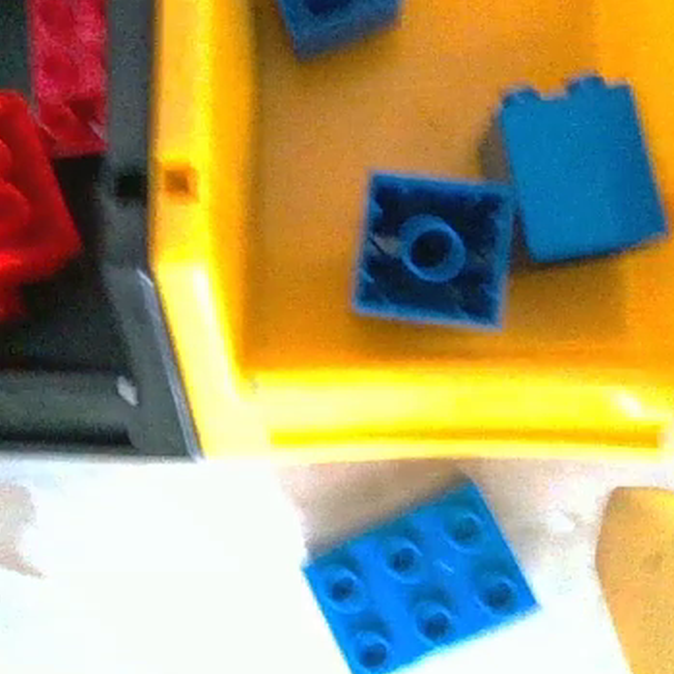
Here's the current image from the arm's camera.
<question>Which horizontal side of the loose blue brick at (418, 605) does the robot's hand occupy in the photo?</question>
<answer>Left.</answer>
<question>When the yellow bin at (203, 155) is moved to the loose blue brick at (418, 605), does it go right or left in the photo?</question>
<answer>Right.</answer>
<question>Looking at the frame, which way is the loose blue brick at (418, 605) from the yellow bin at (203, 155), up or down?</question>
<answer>Down.</answer>
